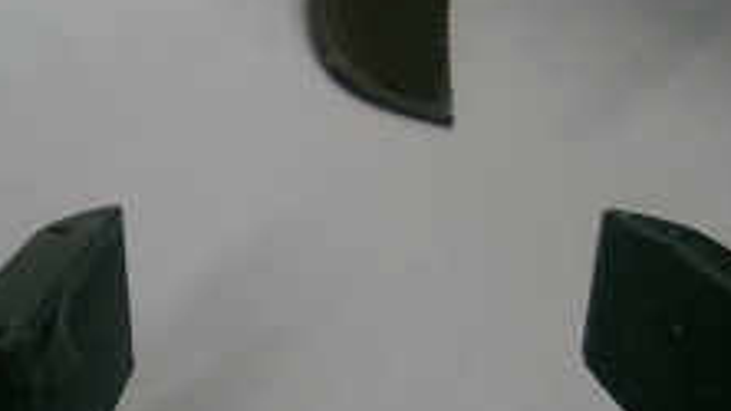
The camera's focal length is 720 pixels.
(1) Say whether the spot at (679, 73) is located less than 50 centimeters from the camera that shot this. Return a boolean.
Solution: true
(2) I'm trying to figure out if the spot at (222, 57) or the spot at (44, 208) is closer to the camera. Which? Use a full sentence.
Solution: For the spot at (222, 57) versus the spot at (44, 208), closer to the camera is the spot at (44, 208).
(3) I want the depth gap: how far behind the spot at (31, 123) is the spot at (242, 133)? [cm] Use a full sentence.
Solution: The additional distance from the camera to the spot at (242, 133), beyond the spot at (31, 123), is 2.7 centimeters.
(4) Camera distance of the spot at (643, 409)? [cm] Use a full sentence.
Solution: The distance from the camera to the spot at (643, 409) comes out to 9.6 centimeters.
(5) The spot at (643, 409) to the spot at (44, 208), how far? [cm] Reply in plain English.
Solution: Straight-line distance, the spot at (643, 409) to the spot at (44, 208): 12.6 centimeters.
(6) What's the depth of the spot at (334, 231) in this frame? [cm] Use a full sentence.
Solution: Along the camera's viewing axis, the spot at (334, 231) is 18.7 centimeters out.
